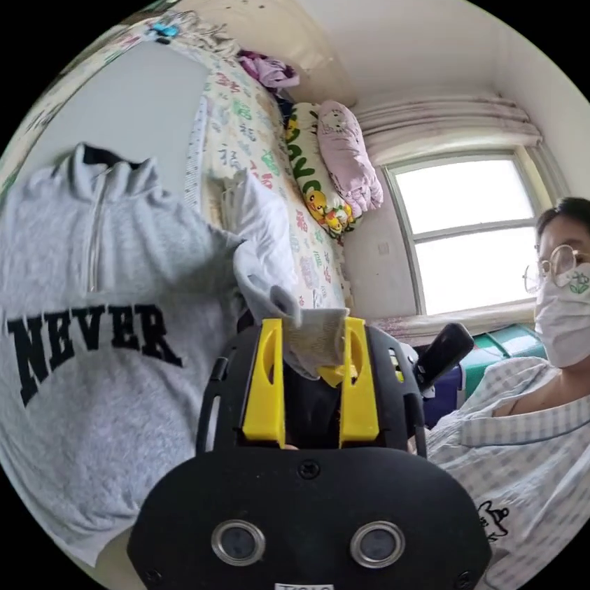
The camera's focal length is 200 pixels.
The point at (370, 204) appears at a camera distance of 44 inches.
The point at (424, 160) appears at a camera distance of 45 inches.
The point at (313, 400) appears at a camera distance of 18 inches.
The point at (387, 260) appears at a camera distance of 51 inches.
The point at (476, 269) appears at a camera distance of 43 inches.
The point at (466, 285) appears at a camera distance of 45 inches.
